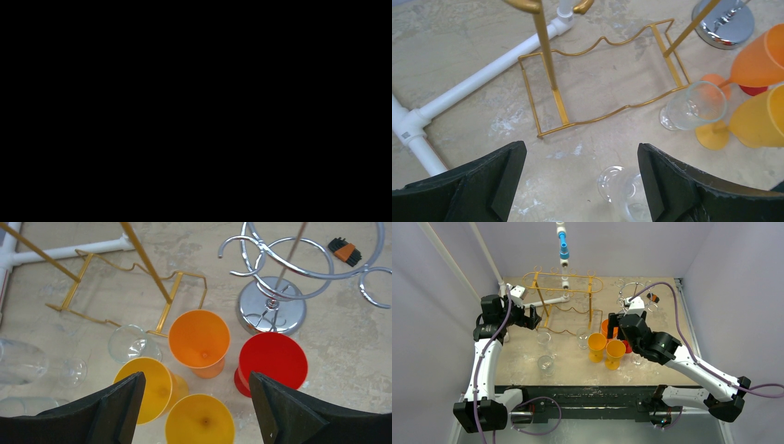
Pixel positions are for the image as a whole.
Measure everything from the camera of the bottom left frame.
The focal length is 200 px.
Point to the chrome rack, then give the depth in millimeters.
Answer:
(273, 305), 418 millimeters

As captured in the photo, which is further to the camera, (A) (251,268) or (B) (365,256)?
(B) (365,256)

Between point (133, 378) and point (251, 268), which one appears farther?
point (251, 268)

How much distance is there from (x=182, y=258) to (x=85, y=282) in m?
0.259

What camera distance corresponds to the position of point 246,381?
247mm

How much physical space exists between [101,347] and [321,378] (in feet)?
1.550

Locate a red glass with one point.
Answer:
(273, 358)

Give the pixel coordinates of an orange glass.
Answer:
[199,338]

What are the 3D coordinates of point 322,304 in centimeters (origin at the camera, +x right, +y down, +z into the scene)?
(26.9, -6.8, 43.7)

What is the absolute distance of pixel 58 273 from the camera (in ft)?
1.751

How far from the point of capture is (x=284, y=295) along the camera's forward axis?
243mm

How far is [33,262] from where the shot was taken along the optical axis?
21.73 inches

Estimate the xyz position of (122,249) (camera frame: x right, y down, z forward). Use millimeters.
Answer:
(-202, -226, 523)

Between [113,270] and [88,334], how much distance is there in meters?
0.177

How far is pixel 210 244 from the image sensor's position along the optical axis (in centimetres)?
51.5

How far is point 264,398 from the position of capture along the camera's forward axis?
0.117m

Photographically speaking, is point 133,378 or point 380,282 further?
point 380,282

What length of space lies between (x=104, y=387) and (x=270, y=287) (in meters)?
0.383

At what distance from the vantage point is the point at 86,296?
0.504 metres

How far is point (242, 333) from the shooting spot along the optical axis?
435mm
